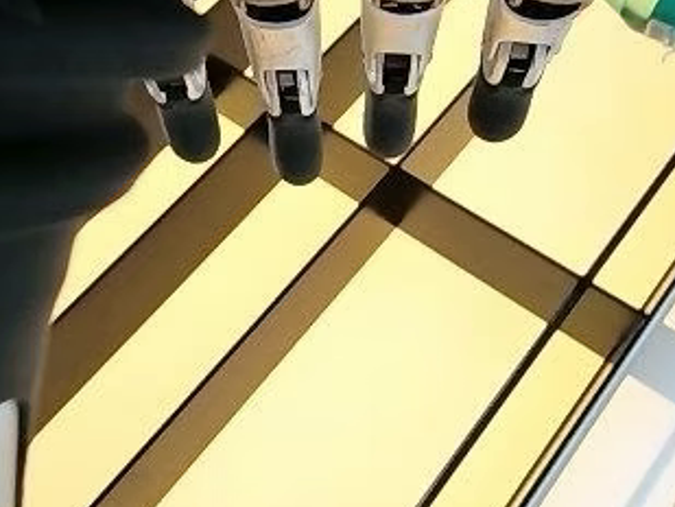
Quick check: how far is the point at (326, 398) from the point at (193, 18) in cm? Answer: 58.9 centimetres
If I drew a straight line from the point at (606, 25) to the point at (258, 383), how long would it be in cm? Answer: 50.6 centimetres
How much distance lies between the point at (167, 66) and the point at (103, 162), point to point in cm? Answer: 1.1 centimetres
